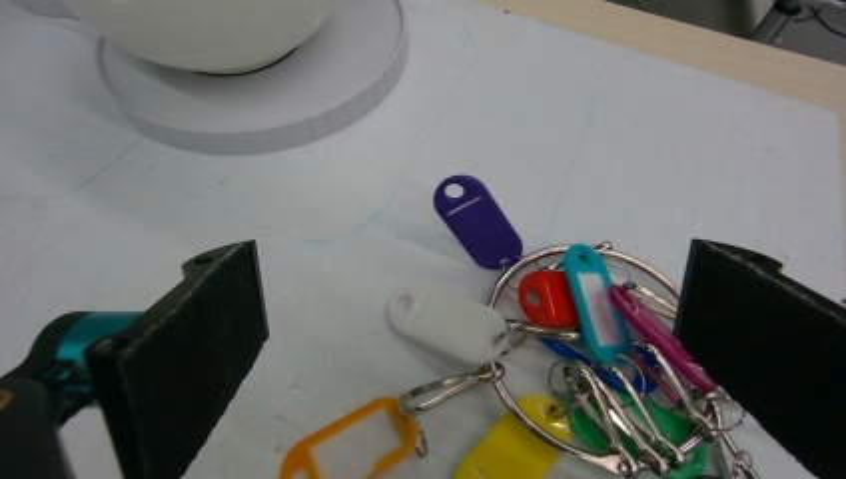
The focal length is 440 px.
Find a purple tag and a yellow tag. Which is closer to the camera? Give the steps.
Purple tag: pixel (467, 210), depth ~ 16.5 cm
Yellow tag: pixel (511, 454), depth ~ 14.4 cm
Compare the depths: 14.4 < 16.5
Closer: yellow tag
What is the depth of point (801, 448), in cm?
7.1
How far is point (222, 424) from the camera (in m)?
0.15
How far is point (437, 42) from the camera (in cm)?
26.0
